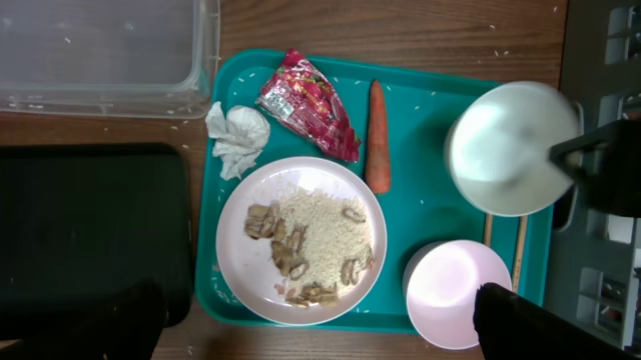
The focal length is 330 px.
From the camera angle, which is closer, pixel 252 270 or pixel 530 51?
pixel 252 270

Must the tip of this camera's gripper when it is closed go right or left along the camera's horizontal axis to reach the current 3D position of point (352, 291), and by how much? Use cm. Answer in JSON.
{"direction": "right", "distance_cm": 3.6}

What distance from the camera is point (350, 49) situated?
379mm

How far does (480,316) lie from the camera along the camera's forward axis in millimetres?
93

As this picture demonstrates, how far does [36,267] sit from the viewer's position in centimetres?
34.4

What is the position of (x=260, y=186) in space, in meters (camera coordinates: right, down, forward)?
(-0.067, 0.006, 0.361)

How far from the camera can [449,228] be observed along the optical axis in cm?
39.3

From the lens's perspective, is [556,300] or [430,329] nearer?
[430,329]

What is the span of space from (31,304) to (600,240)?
61.0 cm

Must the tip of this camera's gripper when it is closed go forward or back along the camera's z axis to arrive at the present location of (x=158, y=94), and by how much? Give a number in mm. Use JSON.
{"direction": "forward", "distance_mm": 177}

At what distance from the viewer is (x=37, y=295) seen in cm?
34.5

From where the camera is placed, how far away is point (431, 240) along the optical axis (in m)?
0.391

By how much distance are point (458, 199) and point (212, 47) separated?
333 mm

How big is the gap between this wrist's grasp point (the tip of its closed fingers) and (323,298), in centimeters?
29.0

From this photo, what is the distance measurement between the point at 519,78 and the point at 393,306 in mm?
323

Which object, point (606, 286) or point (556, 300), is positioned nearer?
point (606, 286)

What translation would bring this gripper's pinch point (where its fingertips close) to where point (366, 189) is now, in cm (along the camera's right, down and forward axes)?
(5.0, -2.5, 26.5)

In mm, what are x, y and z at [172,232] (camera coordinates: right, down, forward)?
(-163, 56, 355)

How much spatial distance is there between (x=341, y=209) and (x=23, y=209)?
13.38 inches

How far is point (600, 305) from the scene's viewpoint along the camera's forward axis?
338 mm

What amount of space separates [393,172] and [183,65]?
26.5 cm

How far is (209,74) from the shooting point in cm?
34.7

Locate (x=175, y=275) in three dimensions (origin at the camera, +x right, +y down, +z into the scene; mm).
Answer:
(-160, 104, 355)

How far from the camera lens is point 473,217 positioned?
39.6cm

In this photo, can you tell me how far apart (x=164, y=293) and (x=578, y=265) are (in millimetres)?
463
